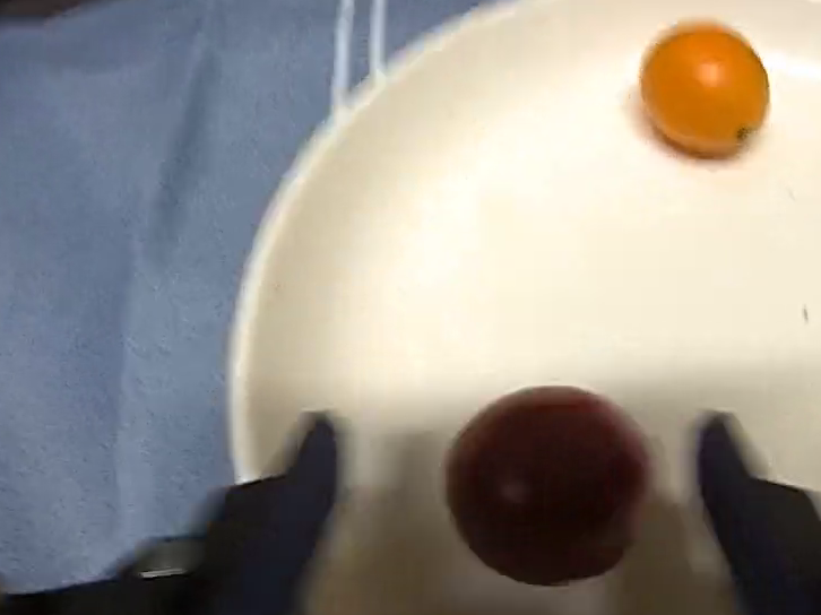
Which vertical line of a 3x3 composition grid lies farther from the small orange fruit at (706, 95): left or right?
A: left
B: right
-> A
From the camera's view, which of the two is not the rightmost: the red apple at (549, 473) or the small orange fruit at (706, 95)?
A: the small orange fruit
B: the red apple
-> B
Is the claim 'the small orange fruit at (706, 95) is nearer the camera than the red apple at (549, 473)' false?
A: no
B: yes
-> B
